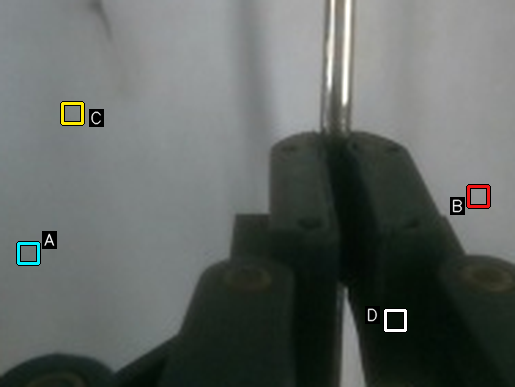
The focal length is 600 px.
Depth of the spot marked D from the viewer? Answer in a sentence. Measured from the camera, the spot marked D is 7.6 centimeters away.
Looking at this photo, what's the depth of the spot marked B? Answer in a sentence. The spot marked B lies at roughly 14.9 centimeters from the camera.
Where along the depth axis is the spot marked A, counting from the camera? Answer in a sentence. The camera sees the spot marked A at a depth of 14.7 centimeters.
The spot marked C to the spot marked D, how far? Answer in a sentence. The segment joining the spot marked C and the spot marked D has a length of 9.4 centimeters.
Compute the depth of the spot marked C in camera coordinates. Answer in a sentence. The camera is separated from the spot marked C by 13.9 centimeters.
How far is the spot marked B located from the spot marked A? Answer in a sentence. The direct distance between the spot marked B and the spot marked A works out to 11.1 centimeters.
